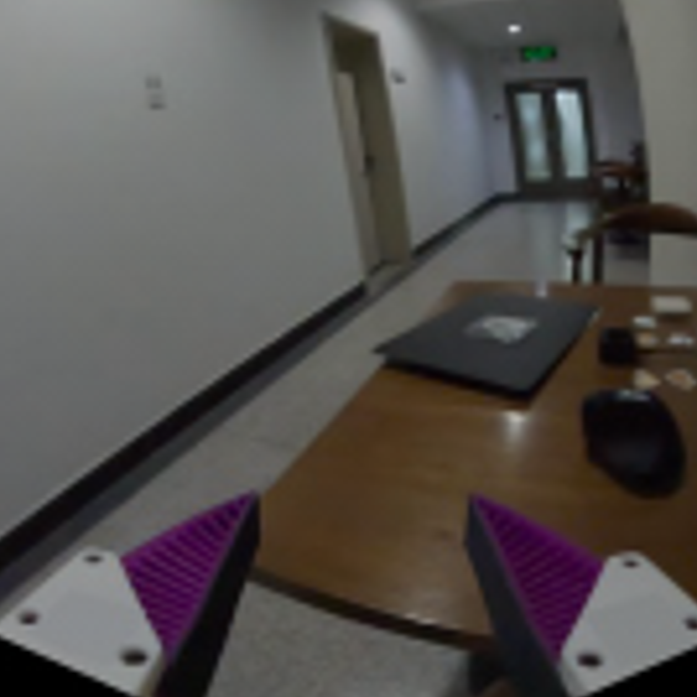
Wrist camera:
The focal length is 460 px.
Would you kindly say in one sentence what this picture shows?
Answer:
A gripper with two purple ridged fingers is held near a brown wooden table with a dark flat item and a black mouse on it, beside a corridor.
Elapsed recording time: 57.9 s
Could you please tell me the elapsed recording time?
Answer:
57.9 s
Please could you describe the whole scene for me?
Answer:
A brown wooden table stands by a pale-walled corridor, with a dark flat laptop-like item, a black mouse and some small objects on top. Two purple ridged gripper fingers reach in from the bottom of the view. Further back there are a chair, a doorway on the left and a double door with glass panels beneath a green sign.
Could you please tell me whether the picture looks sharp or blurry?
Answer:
Somewhat blurry
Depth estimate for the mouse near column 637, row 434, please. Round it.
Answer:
Around 31 centimetres.
